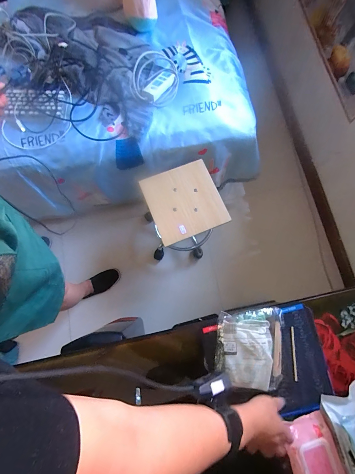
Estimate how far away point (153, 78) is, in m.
0.875
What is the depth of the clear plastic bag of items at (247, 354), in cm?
49.6
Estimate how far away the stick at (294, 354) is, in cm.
51.7
